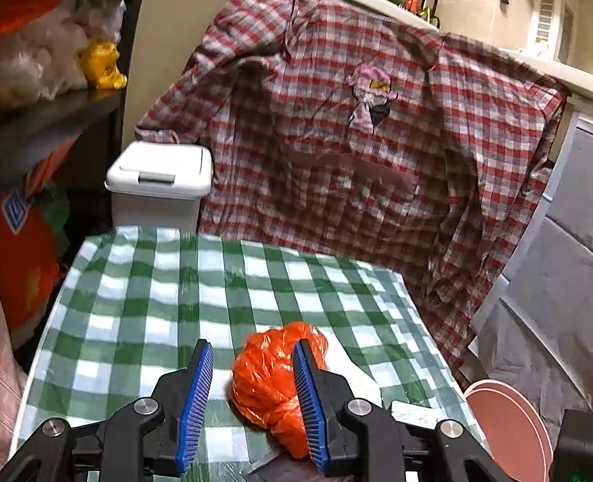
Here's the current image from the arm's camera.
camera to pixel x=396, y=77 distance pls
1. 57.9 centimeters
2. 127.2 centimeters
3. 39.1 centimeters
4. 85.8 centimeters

1.

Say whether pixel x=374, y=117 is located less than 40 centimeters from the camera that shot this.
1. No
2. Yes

1.

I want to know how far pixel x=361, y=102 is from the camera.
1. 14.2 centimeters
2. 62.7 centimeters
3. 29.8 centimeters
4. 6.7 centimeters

2.

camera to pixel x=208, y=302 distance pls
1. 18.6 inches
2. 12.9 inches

2.

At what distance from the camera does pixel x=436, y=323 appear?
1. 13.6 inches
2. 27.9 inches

2.

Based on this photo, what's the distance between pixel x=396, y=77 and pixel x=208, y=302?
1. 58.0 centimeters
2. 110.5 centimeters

1.

